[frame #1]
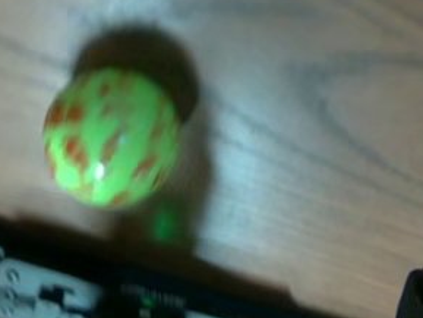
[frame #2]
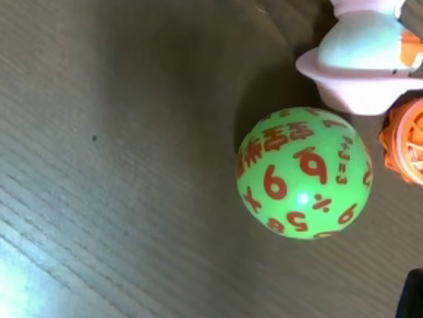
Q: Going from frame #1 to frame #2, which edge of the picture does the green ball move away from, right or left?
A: left
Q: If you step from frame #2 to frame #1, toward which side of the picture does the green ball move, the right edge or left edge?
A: left edge
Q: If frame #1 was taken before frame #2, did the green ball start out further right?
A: no
